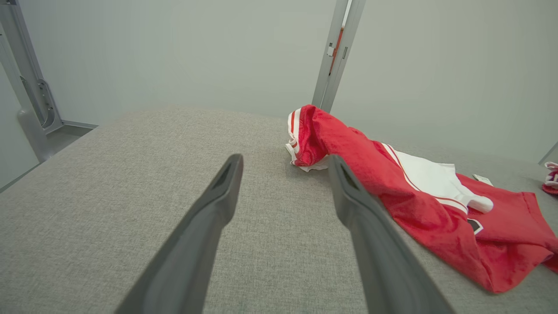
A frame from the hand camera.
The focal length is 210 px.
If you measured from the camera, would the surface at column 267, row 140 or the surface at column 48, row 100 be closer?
The surface at column 267, row 140

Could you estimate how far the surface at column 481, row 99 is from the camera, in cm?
70.2 cm

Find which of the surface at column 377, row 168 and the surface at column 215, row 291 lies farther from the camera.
The surface at column 377, row 168

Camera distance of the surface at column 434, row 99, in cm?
71.2 cm

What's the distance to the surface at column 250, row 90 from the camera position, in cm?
72.9 cm

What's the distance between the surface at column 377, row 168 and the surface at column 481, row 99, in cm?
77.0 cm

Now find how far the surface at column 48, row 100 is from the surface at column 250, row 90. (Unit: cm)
76.7 cm

